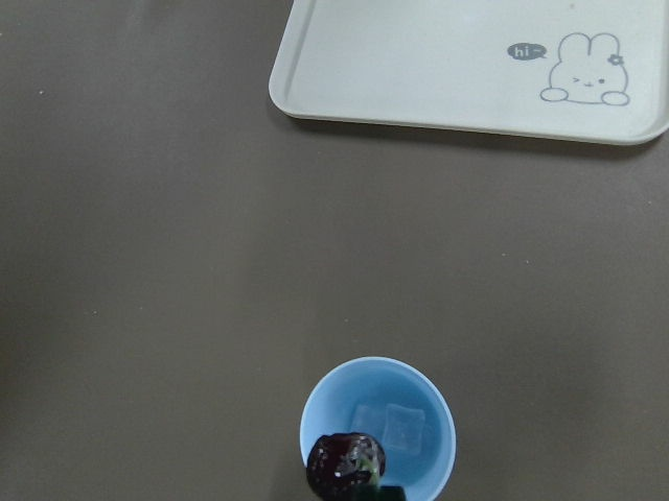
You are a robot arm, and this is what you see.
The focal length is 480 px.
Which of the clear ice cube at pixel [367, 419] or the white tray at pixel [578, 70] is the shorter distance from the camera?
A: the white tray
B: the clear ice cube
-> B
